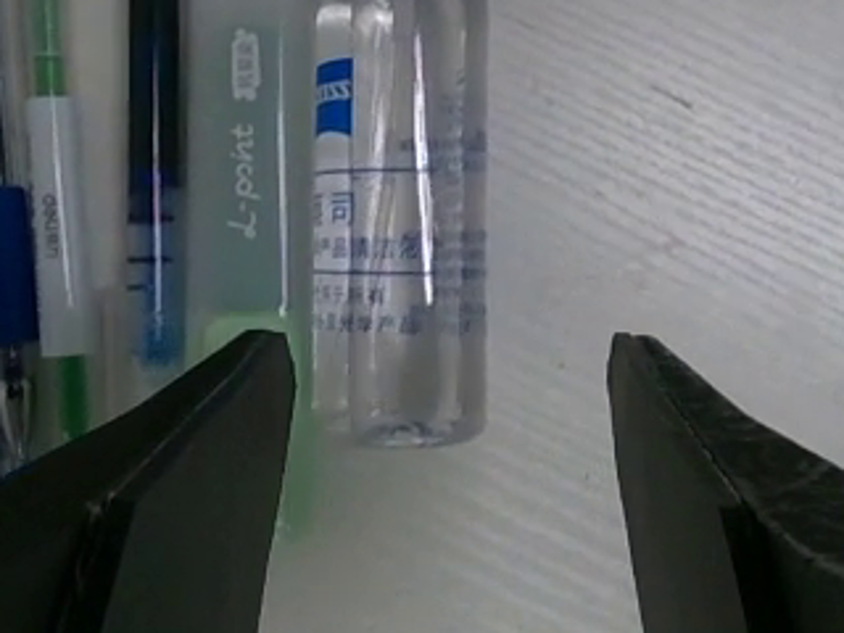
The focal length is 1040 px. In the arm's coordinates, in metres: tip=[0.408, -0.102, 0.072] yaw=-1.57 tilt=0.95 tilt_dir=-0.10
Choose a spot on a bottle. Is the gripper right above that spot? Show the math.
Bottle: pixel (402, 14)
Going straight down, the gripper lands at: (428, 344)
Gap right in the picture ≈ -0.004 m
Gap up in the picture ≈ 0.058 m
Picture right, in the arm's axes = (cos(yaw), sin(yaw)) = (cos(-1.57), sin(-1.57)) = (0.001, -1.000)
Picture up, in the arm's axes = (-sin(yaw), cos(yaw)) = (1.000, 0.001)
Move = gap right * picture right + gap up * picture up = -0.004 * (0.001, -1.000) + 0.058 * (1.000, 0.001) = (0.058, 0.004) m
New position = tip + move = (0.408, -0.102) + (0.058, 0.004) = (0.466, -0.098) m
Length of the move = sqrt(0.058^2 + 0.004^2) = 0.058 m
Lined up (within 0.02 m)? 0.058 >= 0.02, so no
